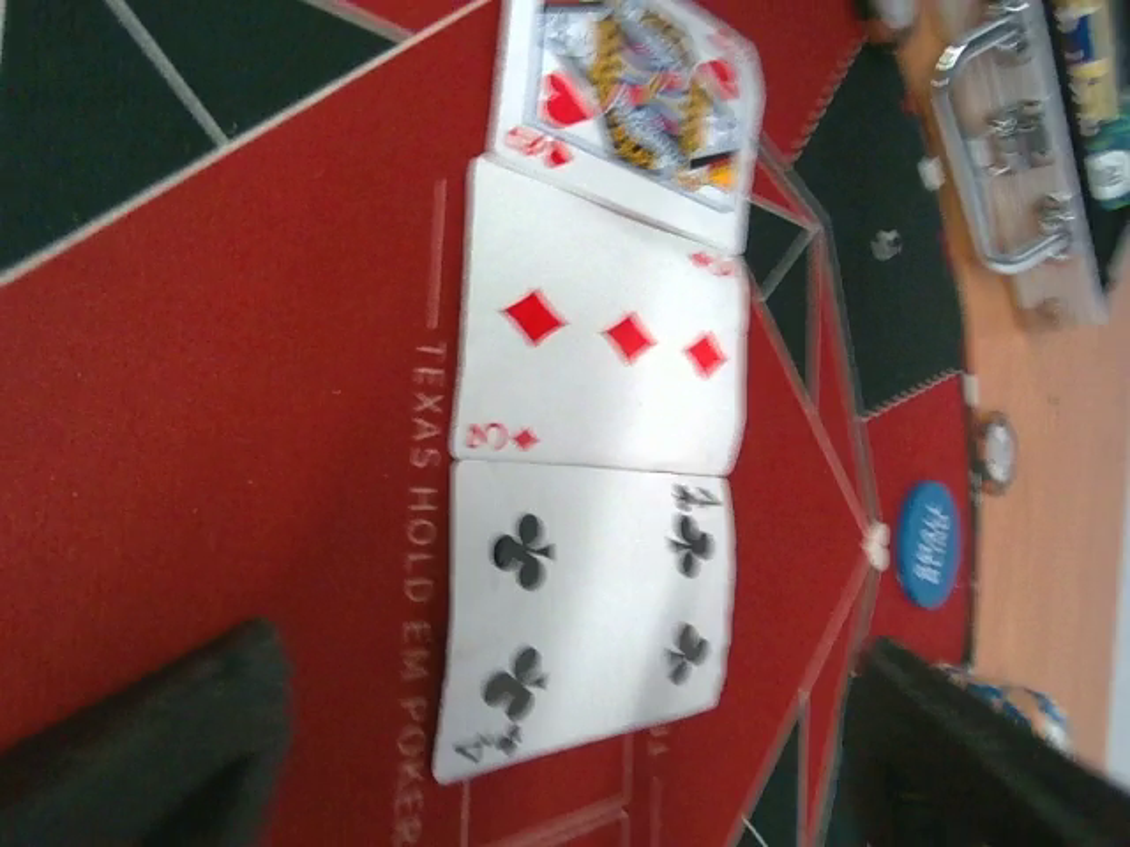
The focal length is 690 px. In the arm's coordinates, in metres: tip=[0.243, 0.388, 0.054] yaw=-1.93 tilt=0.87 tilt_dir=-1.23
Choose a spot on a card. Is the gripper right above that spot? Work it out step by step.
Card: pixel (594, 572)
Going straight down, the gripper lands at: (417, 602)
Gap right in the image ≈ 0.043 m
Gap up in the image ≈ 0.000 m
Image right, in the arm's axes = (cos(yaw), sin(yaw)) = (cos(-1.93), sin(-1.93)) = (-0.352, -0.936)
Image up, in the arm's axes = (-sin(yaw), cos(yaw)) = (0.936, -0.352)
Move = gap right * image right + gap up * image up = 0.043 * (-0.352, -0.936) + 0.000 * (0.936, -0.352) = (-0.015, -0.040) m
Goal = tip + move = (0.243, 0.388) + (-0.015, -0.040) = (0.228, 0.348) m
Distance to move = sqrt((-0.015)^2 + (-0.040)^2) = 0.043 m
Lined up (within 0.02 m)? 0.043 >= 0.02, so no
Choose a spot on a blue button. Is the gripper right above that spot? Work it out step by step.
Blue button: pixel (927, 524)
Going straight down, the gripper lands at: (417, 602)
Gap right in the image ≈ 0.214 m
Gap up in the image ≈ -0.003 m
Image right, in the arm's axes = (cos(yaw), sin(yaw)) = (cos(-1.93), sin(-1.93)) = (-0.352, -0.936)
Image up, in the arm's axes = (-sin(yaw), cos(yaw)) = (0.936, -0.352)
Move = gap right * image right + gap up * image up = 0.214 * (-0.352, -0.936) + (-0.003) * (0.936, -0.352) = (-0.078, -0.199) m
Goal = tip + move = (0.243, 0.388) + (-0.078, -0.199) = (0.165, 0.189) m
Distance to move = sqrt((-0.078)^2 + (-0.199)^2) = 0.214 m
Lined up (within 0.02 m)? 0.214 >= 0.02, so no
